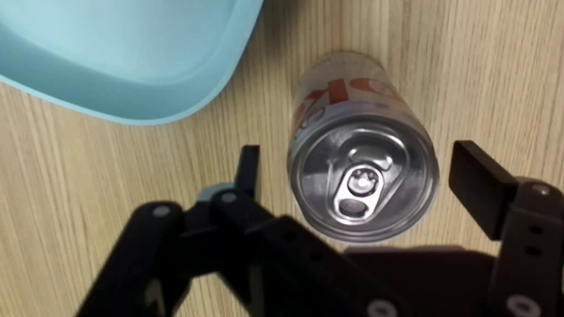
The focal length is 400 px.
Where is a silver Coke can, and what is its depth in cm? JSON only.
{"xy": [362, 165], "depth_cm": 14.7}
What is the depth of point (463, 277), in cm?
8.5
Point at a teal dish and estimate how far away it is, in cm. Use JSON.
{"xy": [99, 14], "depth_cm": 23.3}
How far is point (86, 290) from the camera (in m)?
0.315
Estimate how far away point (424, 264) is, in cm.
9.0
